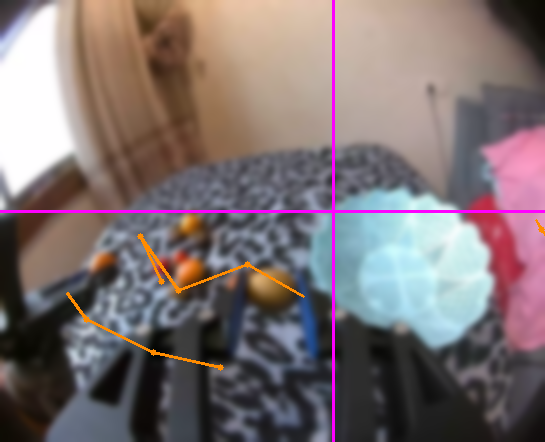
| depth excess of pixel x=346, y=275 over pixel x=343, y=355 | 6.8 inches |
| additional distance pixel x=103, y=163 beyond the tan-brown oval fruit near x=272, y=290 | 19.8 inches |
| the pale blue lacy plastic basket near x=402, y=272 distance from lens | 8.5 inches |
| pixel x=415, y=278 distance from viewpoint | 8.0 inches |
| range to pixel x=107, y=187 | 25.5 inches |
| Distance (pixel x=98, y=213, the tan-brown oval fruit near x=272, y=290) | 38.7 inches |
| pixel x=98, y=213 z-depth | 28.0 inches |
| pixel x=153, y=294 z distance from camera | 10.9 inches |
